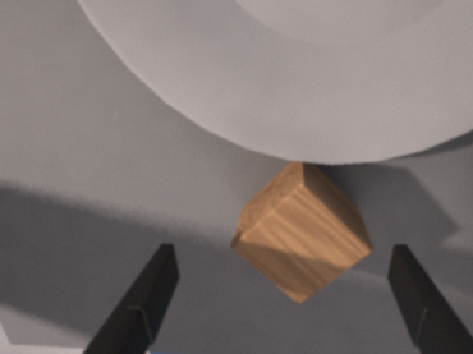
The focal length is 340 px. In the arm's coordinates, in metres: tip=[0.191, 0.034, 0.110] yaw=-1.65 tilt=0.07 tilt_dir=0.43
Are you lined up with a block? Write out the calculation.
Block: pixel (301, 231)
Spot straight below the gripper: (284, 246)
Error right in the picture ≈ 0.007 m
Error up in the picture ≈ 0.008 m
Picture right, in the arm's axes = (cos(yaw), sin(yaw)) = (cos(-1.65), sin(-1.65)) = (-0.079, -0.997)
Picture up, in the arm's axes = (-sin(yaw), cos(yaw)) = (0.997, -0.079)
Move = error right * picture right + error up * picture up = 0.007 * (-0.079, -0.997) + 0.008 * (0.997, -0.079) = (0.007, -0.008) m
New position = tip + move = (0.191, 0.034) + (0.007, -0.008) = (0.198, 0.026) m
Length of the move = sqrt(0.007^2 + (-0.008)^2) = 0.011 m
Lined up (within 0.02 m)? 0.011 < 0.02, so yes
